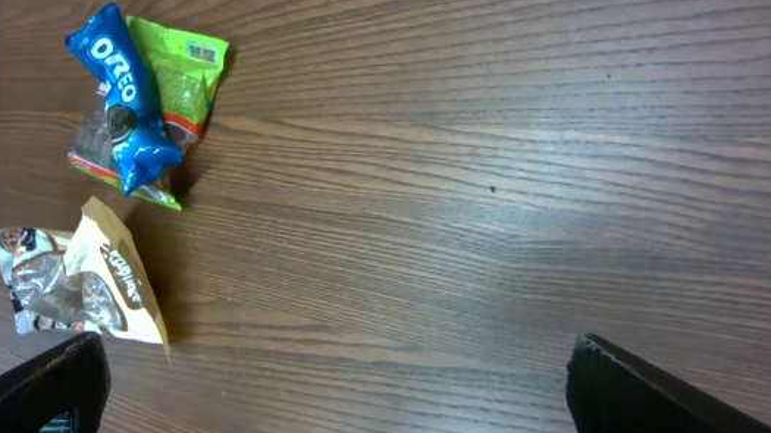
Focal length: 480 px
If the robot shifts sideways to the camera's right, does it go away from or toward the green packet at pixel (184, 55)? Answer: Away from.
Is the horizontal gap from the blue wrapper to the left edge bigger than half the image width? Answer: No.
